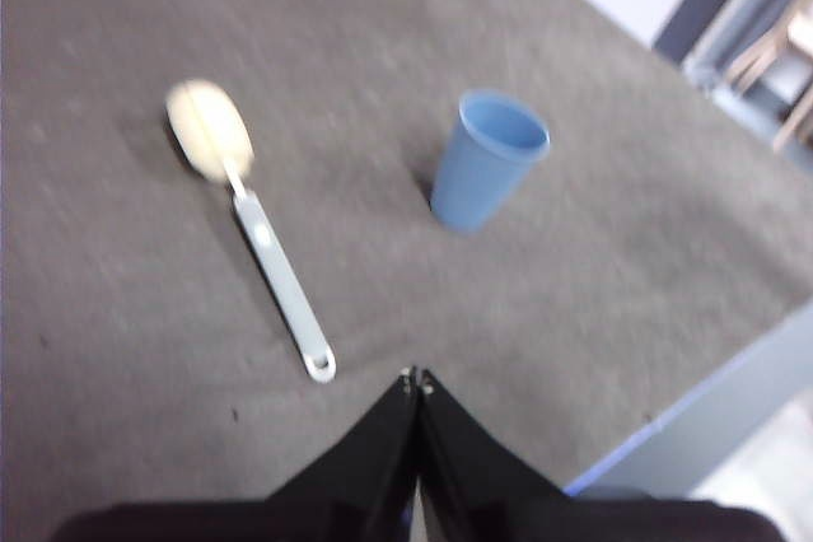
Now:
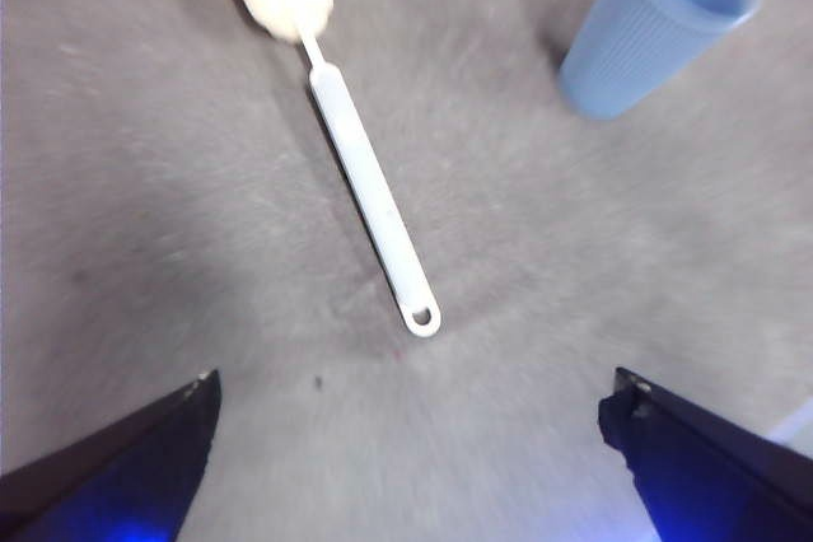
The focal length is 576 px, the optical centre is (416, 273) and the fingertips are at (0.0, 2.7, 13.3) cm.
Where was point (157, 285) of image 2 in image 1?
[106, 347]
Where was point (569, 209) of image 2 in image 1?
[439, 290]
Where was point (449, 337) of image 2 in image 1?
[343, 381]
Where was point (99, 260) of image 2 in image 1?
[63, 330]
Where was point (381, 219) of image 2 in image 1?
[289, 299]
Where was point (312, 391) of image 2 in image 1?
[230, 421]
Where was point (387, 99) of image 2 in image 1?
[296, 220]
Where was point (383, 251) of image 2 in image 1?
[290, 320]
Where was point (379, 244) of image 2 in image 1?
[287, 316]
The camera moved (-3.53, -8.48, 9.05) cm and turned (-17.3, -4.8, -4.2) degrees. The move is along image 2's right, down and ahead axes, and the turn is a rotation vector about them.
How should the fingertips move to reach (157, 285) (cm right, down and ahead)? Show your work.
Match in image 1: (106, 347)
Lens distortion: small
Corrected for the turn = (106, 347) rotated by (17.3, 4.8, 4.2) degrees = (164, 151)
Shift in y = 151 - 285 = -134 px
Pixels from centre = 151 - 273 = -122 px
Depth = (focal length * move down - pixels from centre * move ahead) / shift = (576 * (-8.48) - (-122) * 9.05) / (-134) = (-4884.48 - (-1104.1)) / (-134) = -3780.38 / (-134) = 28.2 cm
Right of the camera = (x - centre x) * depth / focal length = (157 - 416) * 28.2 / 576 = -12.7 cm
Down from the camera = (y - centre y) * depth / focal length = (285 - 273) * 28.2 / 576 = 0.6 cm
From the fingertips = (right, down, depth) - fingertips = (-12.7, 0.6, 28.2) - (0.0, 2.7, 13.3) = (-12.7, -2.1, 14.9) cm
If I closed now, would that point be between the fingertips? no
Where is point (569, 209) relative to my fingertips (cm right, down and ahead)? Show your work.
Match in image 1: (439, 290)
Lens distortion: small
Corrected for the turn = (439, 290) rotated by (17.3, 4.8, 4.2) degrees = (495, 115)
Shift in y = 115 - 209 = -94 px
Pixels from centre = 115 - 273 = -158 px
Depth = (focal length * move down - pixels from centre * move ahead) / shift = (576 * (-8.48) - (-158) * 9.05) / (-94) = (-4884.48 - (-1429.9)) / (-94) = -3454.58 / (-94) = 36.8 cm
Right of the camera = (x - centre x) * depth / focal length = (569 - 416) * 36.8 / 576 = 9.8 cm
Down from the camera = (y - centre y) * depth / focal length = (209 - 273) * 36.8 / 576 = -4.1 cm
From the fingertips = (right, down, depth) - fingertips = (9.8, -4.1, 36.8) - (0.0, 2.7, 13.3) = (9.8, -6.8, 23.5) cm
If I closed now, would that point be between the fingertips? no
